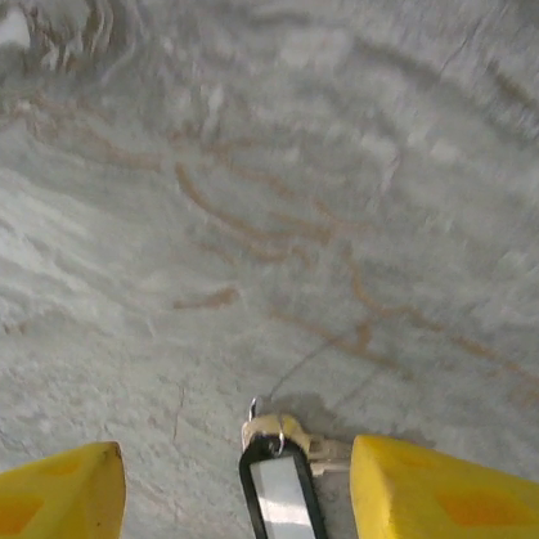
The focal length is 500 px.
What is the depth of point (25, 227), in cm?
19.9
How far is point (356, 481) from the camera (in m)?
0.090
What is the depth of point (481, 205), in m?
0.145
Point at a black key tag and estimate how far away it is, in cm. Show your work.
Location: (274, 467)
Opposite edges: (250, 520), (318, 503)
Size in pixels = sqrt((318 - 250)^2 + (520 - 503)^2) = 70 px
Actual size ≈ 2.2 cm
Distance = focal length * actual size / size in pixels = 500 * 2.2 / 70 = 15.7 cm
